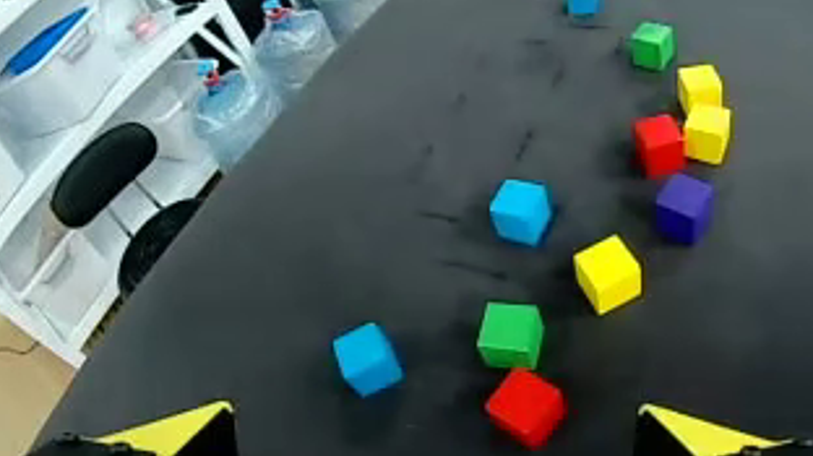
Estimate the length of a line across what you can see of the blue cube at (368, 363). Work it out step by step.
True size ≈ 4.1 cm
Endpoints: (352, 331), (381, 389)
Size in pixels = √((381 − 352)² + (389 − 331)²) = 65 px
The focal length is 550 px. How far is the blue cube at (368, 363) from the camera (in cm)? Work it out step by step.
Depth = focal length × true size / size in pixels = 550 × 4.1 / 65 = 34.7 cm
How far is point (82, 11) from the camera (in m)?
1.295
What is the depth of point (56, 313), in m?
1.331
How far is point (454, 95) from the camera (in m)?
0.522
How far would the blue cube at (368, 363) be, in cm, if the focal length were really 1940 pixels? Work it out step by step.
Depth = focal length × true size / size in pixels = 1940 × 4.1 / 65 = 122.4 cm
